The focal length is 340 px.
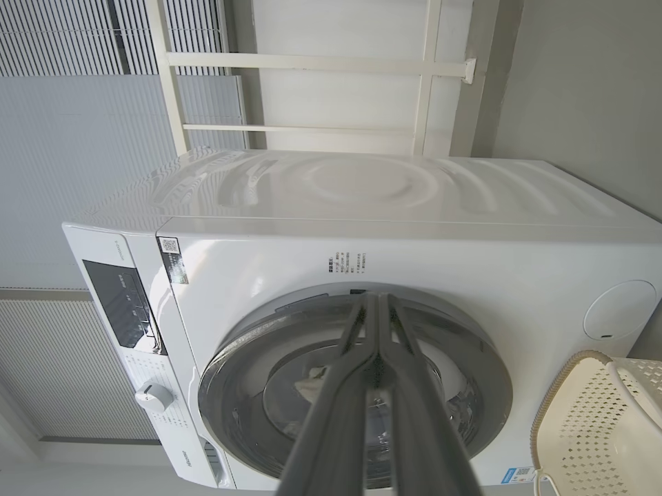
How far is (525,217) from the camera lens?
423 mm

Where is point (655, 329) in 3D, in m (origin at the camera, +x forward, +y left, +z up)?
(0.436, -0.476, -0.121)

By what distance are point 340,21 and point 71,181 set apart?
3.637 ft

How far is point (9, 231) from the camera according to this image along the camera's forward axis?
1421 millimetres

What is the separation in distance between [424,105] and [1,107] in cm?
141.0

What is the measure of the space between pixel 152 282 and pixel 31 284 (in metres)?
1.551

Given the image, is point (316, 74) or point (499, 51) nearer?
point (499, 51)

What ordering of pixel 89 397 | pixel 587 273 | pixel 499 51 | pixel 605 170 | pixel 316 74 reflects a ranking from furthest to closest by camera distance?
pixel 89 397
pixel 316 74
pixel 499 51
pixel 605 170
pixel 587 273

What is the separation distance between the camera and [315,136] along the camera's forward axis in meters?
1.147

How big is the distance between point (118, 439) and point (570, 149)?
2571 mm

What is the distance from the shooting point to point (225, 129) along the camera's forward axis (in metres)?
1.131

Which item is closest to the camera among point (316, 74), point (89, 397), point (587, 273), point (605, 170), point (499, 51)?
point (587, 273)

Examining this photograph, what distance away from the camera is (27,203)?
53.36 inches

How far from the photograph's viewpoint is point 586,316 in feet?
1.415

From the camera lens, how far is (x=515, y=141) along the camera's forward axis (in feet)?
2.851

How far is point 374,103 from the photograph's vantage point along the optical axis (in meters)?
1.075

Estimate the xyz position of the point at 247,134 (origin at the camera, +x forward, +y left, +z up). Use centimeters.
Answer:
(114.9, 27.5, 37.7)

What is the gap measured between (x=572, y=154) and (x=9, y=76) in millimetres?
1653

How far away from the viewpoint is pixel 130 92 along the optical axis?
1.135m

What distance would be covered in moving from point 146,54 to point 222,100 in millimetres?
257

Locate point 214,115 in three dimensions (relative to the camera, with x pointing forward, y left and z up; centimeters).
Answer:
(113.8, 37.7, 43.5)

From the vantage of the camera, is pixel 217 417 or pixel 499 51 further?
pixel 499 51

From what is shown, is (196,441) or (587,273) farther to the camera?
(196,441)
